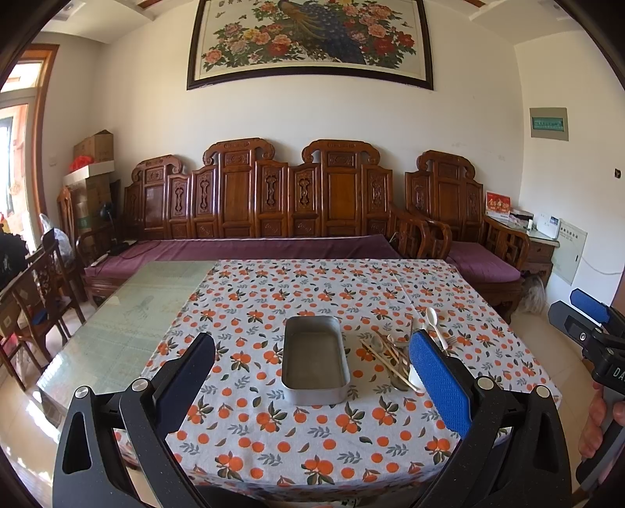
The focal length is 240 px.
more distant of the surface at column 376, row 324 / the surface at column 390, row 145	The surface at column 390, row 145.
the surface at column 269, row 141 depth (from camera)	146.4 cm.
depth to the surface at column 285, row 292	74.3 cm.
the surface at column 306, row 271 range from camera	87.5 cm.
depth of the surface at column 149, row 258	124.8 cm.
